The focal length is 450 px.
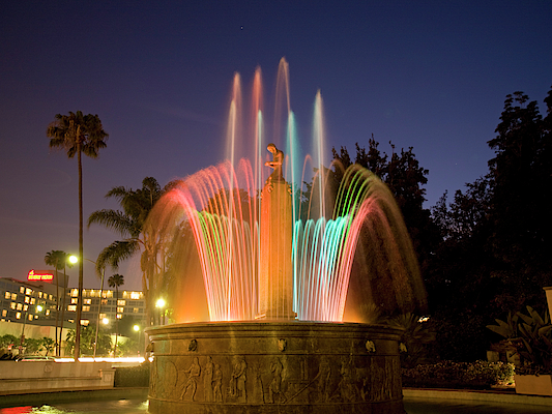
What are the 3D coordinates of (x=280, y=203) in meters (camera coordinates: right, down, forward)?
(0.11, -0.10, 12.49)

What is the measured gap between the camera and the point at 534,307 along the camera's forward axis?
26.4 metres

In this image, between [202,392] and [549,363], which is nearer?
[202,392]

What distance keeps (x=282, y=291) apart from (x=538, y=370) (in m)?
8.94

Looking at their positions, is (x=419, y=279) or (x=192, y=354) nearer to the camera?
(x=192, y=354)

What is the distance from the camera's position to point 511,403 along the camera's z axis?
13.7 m

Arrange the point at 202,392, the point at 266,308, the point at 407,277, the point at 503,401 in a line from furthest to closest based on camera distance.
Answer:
1. the point at 407,277
2. the point at 503,401
3. the point at 266,308
4. the point at 202,392

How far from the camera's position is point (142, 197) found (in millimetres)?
33239

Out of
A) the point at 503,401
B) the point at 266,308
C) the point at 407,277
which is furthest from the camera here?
the point at 407,277

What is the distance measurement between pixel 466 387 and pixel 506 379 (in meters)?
2.15

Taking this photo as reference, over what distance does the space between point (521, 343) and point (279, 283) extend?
918 cm

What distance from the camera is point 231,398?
851 cm

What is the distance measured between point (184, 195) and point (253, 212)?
9.95 meters

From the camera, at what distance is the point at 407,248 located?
1244 inches

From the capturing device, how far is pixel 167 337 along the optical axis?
32.6ft

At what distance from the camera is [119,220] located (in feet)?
108

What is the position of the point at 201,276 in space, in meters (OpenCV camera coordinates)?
(-6.08, 5.71, 36.93)

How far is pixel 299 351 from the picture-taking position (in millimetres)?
8695

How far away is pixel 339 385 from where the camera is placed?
28.6 feet

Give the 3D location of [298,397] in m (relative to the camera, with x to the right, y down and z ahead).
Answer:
(0.42, 3.56, 8.44)

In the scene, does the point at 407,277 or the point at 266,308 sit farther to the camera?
the point at 407,277

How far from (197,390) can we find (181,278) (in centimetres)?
2896

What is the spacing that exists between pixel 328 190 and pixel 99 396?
24918mm
